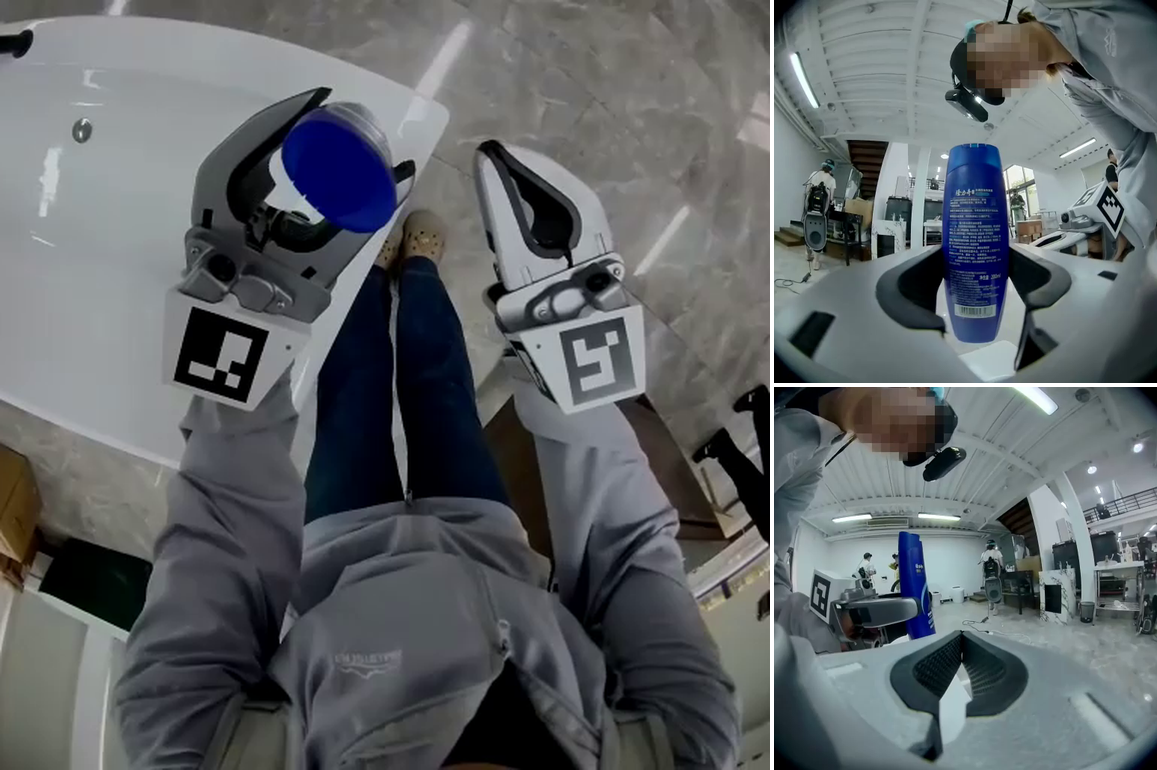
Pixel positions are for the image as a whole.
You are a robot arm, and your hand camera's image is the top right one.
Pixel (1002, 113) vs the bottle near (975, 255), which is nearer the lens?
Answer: The bottle near (975, 255)
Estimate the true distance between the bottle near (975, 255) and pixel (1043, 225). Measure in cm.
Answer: 579.9 cm
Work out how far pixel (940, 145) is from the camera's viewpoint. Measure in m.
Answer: 2.573 m
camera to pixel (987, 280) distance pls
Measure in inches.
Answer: 3.3 in
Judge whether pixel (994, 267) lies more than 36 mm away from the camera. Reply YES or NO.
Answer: YES
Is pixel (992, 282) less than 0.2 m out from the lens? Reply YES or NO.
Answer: YES
